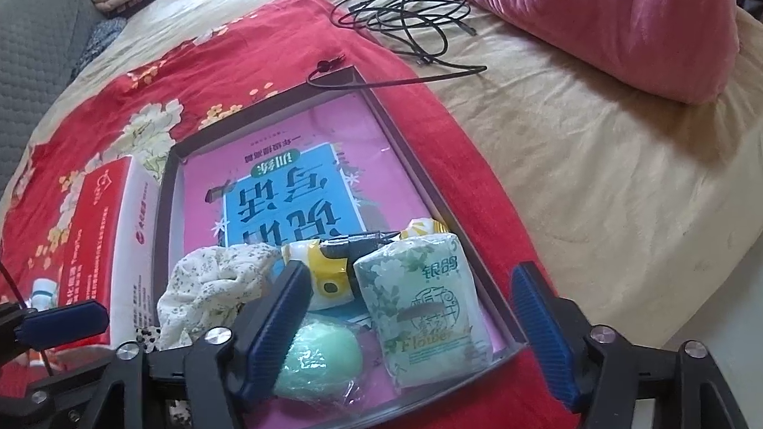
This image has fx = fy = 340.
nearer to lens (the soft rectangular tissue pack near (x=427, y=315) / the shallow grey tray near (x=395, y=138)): the soft rectangular tissue pack
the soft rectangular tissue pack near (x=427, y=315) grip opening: 5.5cm
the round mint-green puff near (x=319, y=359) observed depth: 15.4cm
